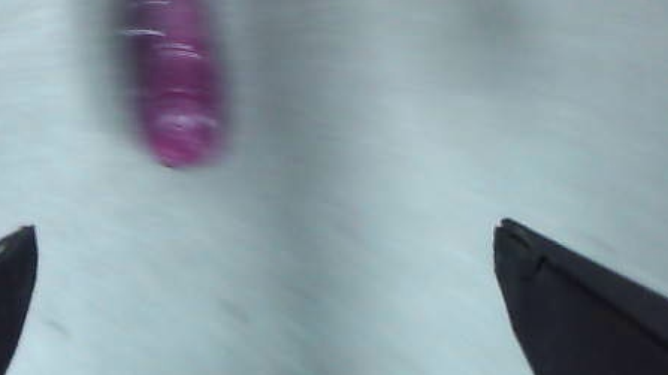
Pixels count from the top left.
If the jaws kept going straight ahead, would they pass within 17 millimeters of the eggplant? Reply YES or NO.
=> NO
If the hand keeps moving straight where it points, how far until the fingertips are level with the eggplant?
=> approx. 144 millimeters
